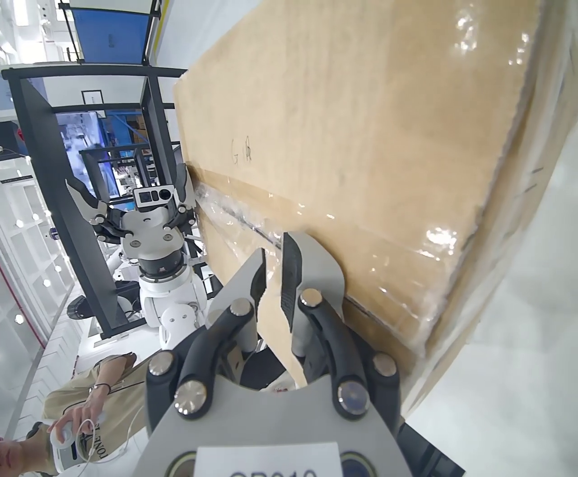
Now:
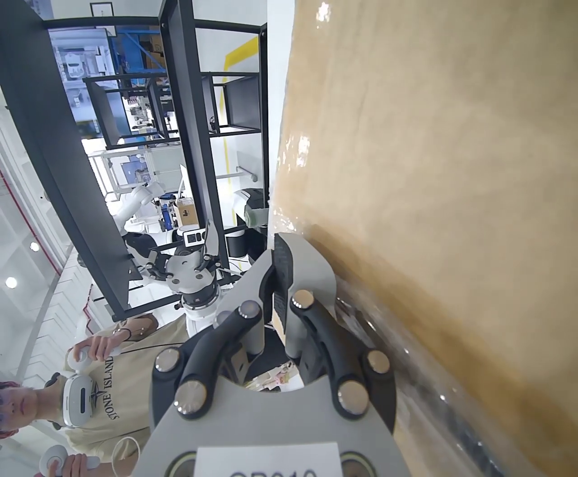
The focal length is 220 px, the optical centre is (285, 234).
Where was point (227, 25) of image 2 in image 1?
hidden
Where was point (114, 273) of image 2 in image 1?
[103, 299]
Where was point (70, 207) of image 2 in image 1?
[72, 239]
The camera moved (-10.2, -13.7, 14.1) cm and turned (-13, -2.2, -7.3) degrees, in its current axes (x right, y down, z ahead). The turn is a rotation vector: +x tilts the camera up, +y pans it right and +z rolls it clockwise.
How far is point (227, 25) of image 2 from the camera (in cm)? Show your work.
Match in image 1: hidden, so can't triangulate
Depth ≈ 70.4 cm
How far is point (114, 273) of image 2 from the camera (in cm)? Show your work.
Match in image 1: (103, 299)
Lens distortion: too large to triangulate
Depth ≈ 60.9 cm
